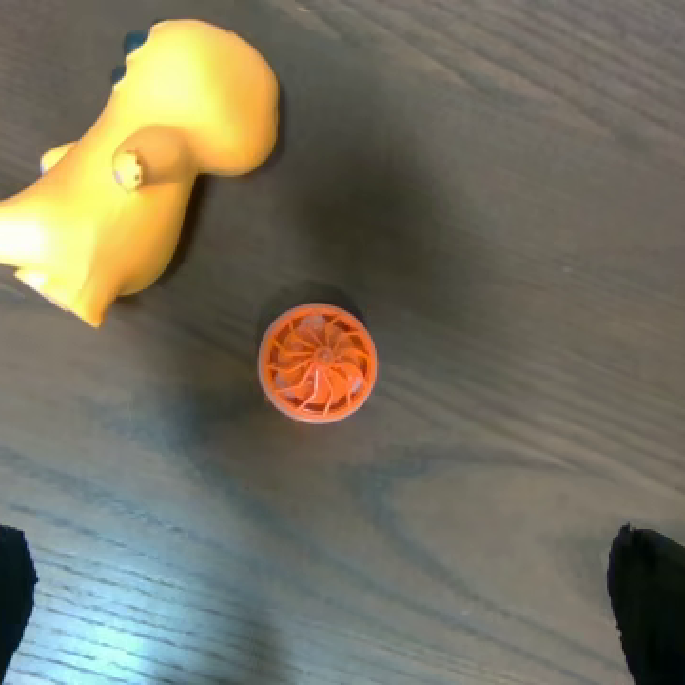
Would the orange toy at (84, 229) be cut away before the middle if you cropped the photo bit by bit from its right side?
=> No
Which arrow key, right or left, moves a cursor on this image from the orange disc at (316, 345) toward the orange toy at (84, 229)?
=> Left
